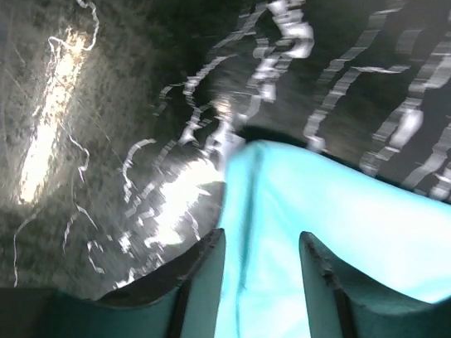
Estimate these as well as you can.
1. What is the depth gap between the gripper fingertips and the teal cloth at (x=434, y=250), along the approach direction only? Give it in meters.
Roughly 0.072 meters ahead of the tips.
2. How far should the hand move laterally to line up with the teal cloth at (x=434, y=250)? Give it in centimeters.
15.4 centimeters right, more or less.
